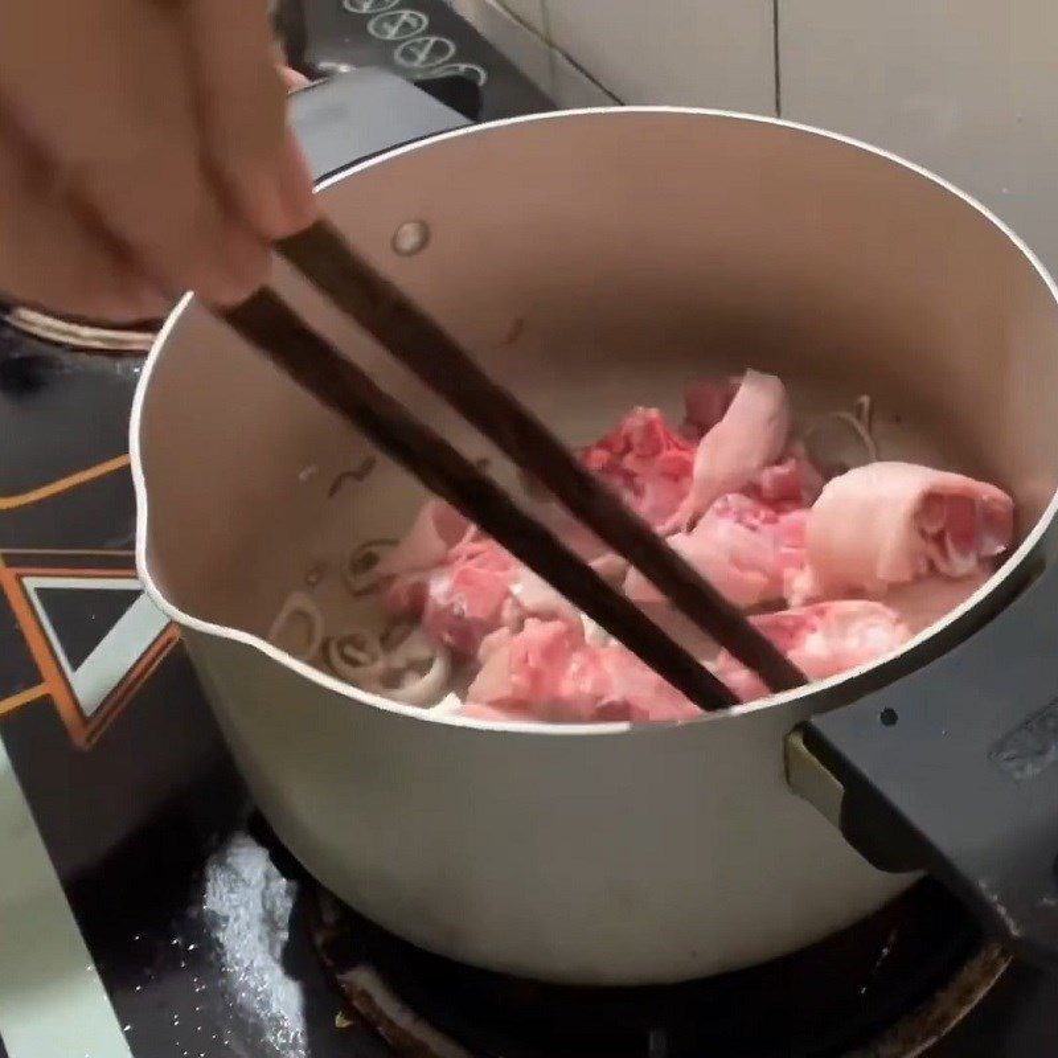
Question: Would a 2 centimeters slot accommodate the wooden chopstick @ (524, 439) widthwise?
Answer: yes

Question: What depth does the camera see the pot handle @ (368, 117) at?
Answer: 53.4 centimeters, roughly.

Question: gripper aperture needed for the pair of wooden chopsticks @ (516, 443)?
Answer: Looks like 2.2 centimeters.

